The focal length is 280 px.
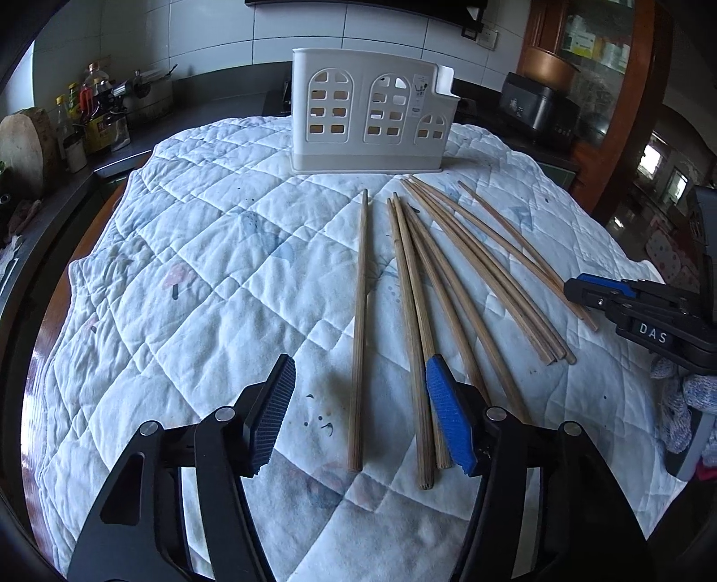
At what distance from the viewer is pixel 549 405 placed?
0.447ft

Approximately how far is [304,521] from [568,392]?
18.1 cm

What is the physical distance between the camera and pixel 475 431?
0.068 metres

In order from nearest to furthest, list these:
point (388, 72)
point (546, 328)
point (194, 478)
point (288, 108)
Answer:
point (194, 478) → point (546, 328) → point (388, 72) → point (288, 108)

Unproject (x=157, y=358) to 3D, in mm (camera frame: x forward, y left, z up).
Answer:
(132, 125, -42)

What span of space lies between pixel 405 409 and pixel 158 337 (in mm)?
157

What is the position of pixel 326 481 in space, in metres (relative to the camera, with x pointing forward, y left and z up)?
(0.106, 0.017, -0.090)

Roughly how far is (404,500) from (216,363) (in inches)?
4.87

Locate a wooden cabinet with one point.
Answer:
(596, 67)

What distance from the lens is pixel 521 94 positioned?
688 millimetres

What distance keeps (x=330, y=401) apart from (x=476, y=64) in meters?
1.375

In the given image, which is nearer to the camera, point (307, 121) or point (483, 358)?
point (483, 358)

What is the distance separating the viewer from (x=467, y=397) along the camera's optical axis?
0.084 meters

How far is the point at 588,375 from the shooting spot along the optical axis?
0.151 meters

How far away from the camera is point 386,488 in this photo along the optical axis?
0.349 feet

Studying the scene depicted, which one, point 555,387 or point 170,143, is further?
point 170,143

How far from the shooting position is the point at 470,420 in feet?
0.235

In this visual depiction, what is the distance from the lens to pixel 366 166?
11.58 inches
